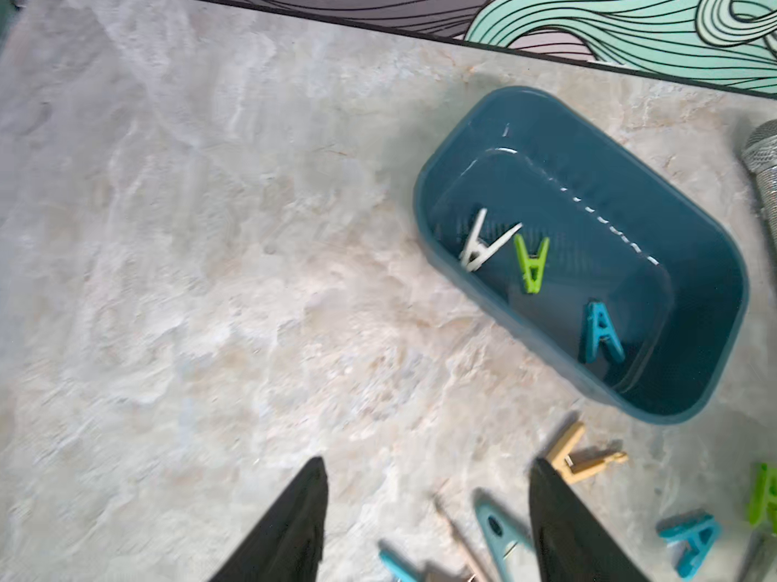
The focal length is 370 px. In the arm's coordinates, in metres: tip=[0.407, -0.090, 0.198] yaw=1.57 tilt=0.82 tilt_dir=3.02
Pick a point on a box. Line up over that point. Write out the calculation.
Box: at (706, 290)
Spot straight below the gripper: (396, 422)
Offset right in the image ≈ 0.247 m
Offset up in the image ≈ 0.092 m
Image right, in the arm's axes = (cos(yaw), sin(yaw)) = (cos(1.57), sin(1.57)) = (0.001, 1.000)
Image up, in the arm's axes = (-sin(yaw), cos(yaw)) = (-1.000, 0.001)
Move = offset right × image right + offset up × image up = 0.247 × (0.001, 1.000) + 0.092 × (-1.000, 0.001) = (-0.092, 0.247) m
Target = tip + move = (0.407, -0.090) + (-0.092, 0.247) = (0.315, 0.157) m
Length of the move = √((-0.092)² + 0.247²) = 0.264 m
Lined up before moving (within 0.02 m)? 0.264 ≥ 0.02, so no
